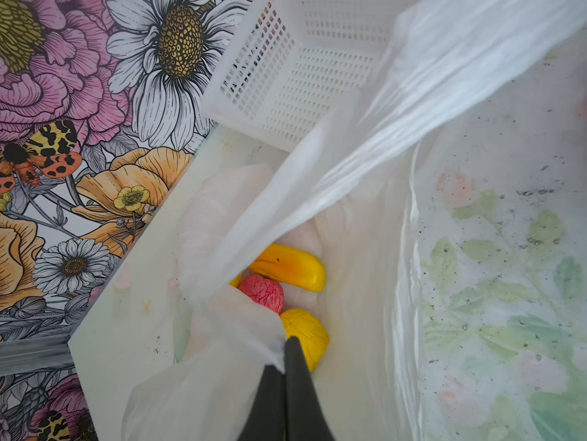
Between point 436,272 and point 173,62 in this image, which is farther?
point 173,62

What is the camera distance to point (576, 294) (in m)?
0.258

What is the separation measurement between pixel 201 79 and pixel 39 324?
570mm

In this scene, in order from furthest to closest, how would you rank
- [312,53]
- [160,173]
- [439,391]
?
[160,173], [312,53], [439,391]

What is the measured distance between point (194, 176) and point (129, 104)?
6.12 inches

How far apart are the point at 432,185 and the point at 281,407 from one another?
33.4 cm

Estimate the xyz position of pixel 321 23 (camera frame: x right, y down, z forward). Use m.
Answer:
(0.047, -0.315, 0.414)

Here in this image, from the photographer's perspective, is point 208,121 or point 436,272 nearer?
point 436,272

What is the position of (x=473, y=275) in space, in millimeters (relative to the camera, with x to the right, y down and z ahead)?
(205, 58, 292)

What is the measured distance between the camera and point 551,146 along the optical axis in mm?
292

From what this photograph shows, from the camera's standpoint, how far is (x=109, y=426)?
16.93 inches

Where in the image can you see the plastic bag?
[400,114]

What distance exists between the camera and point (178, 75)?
1.412ft

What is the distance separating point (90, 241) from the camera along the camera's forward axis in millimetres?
483

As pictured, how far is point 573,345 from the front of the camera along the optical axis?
0.823ft

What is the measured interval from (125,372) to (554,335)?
0.613 m

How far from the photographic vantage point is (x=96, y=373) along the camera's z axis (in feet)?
1.544

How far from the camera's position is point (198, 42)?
42.5 cm
